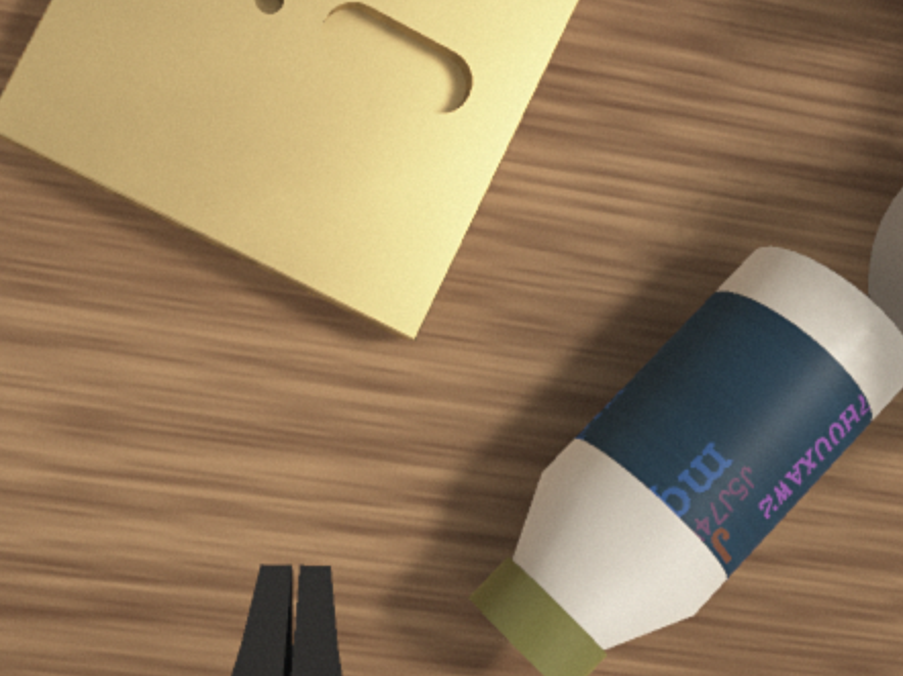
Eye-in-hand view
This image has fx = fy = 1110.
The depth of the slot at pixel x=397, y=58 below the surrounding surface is 0.6 centimetres.
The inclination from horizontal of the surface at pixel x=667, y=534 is 7°.
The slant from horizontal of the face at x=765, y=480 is 14°.
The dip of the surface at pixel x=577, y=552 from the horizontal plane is 43°.
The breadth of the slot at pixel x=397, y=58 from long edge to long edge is 1.5 centimetres.
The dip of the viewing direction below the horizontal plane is 76°.
